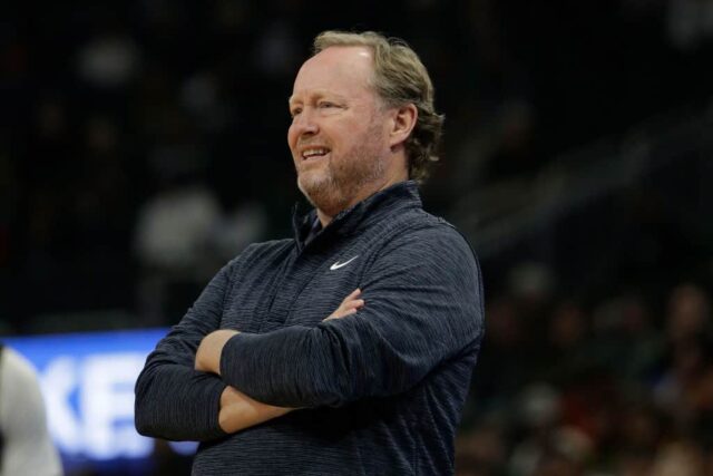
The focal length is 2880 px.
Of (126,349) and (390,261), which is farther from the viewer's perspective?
(126,349)

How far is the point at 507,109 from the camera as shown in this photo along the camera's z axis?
1100 inches

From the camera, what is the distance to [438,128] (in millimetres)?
7664

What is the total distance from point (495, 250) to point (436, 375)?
16727mm

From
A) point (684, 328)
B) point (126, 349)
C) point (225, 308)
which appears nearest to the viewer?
point (225, 308)

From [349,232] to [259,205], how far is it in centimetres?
1840

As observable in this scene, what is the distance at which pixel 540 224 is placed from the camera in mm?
23516

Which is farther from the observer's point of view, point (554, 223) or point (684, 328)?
point (554, 223)

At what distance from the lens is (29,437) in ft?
31.2

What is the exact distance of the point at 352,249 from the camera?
7047 mm

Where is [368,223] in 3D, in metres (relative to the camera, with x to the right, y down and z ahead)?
(0.03, -0.04, 7.16)

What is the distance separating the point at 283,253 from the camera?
752 centimetres

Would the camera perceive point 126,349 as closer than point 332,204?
No

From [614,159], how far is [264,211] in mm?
3105

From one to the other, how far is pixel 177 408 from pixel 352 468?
55 cm

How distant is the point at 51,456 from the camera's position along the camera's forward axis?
9656mm

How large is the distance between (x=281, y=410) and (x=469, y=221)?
57.7ft

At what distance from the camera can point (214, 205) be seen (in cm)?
2586

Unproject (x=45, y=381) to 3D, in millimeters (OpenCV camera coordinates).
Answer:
(-2373, 1095, 21953)

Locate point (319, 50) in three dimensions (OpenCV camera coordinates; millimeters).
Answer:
(-99, -498, 7672)

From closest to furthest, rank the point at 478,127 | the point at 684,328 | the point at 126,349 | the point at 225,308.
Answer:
the point at 225,308 < the point at 684,328 < the point at 126,349 < the point at 478,127

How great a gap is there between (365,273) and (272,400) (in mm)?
549

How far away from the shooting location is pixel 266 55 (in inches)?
1164
